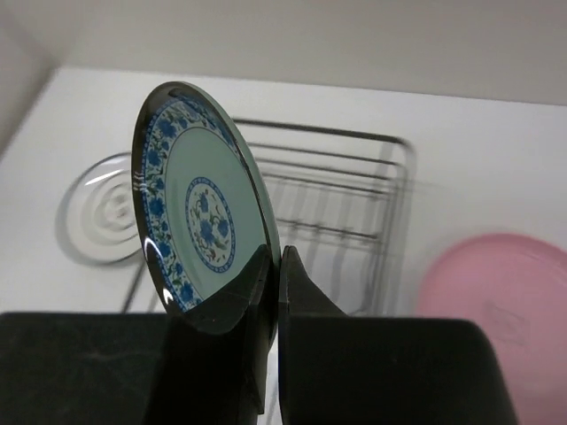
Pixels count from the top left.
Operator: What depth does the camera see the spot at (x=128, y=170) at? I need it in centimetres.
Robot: Approx. 54 cm.
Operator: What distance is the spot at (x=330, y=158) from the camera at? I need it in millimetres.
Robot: Approx. 495 mm.
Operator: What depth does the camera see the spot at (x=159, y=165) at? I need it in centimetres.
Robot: Approx. 20 cm.
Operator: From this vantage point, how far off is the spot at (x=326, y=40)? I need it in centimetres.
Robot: Approx. 47 cm.
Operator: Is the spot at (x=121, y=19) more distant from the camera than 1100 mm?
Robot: No.
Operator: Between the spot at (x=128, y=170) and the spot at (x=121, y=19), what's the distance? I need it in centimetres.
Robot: Approx. 23 cm.
